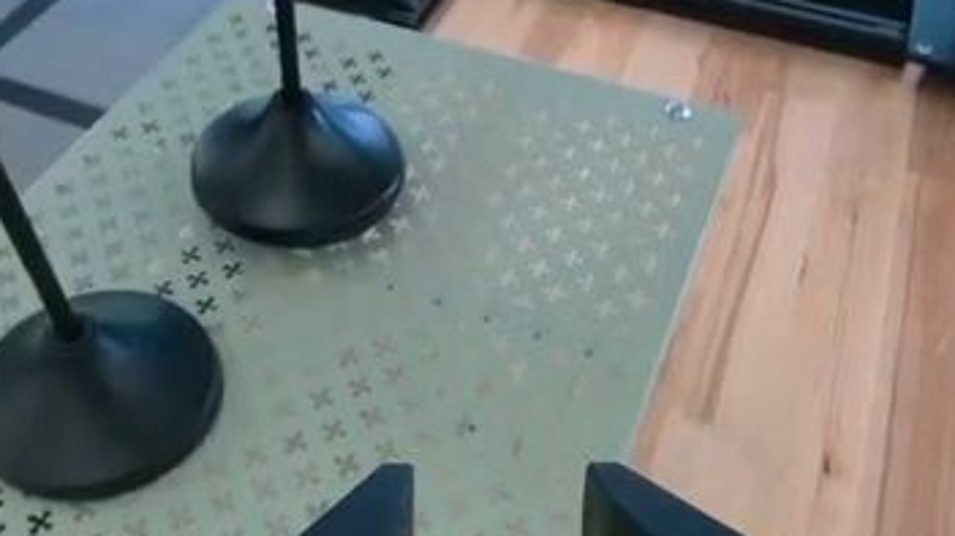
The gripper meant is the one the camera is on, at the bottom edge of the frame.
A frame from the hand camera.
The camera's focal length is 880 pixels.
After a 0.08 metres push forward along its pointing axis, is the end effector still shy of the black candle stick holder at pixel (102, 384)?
yes
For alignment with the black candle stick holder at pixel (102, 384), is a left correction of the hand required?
yes
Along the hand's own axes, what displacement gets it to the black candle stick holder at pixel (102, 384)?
0.095 metres to the left; 0.030 metres down; 0.118 metres forward
